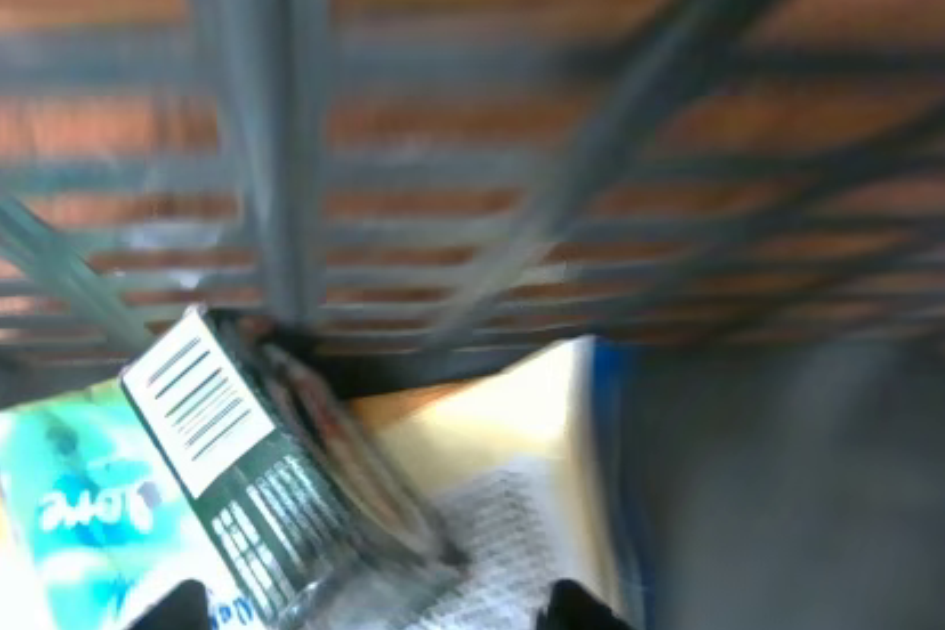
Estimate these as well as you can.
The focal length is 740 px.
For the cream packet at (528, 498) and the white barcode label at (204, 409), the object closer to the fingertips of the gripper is the white barcode label.
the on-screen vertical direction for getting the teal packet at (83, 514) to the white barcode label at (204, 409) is up
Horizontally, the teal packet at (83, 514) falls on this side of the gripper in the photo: left
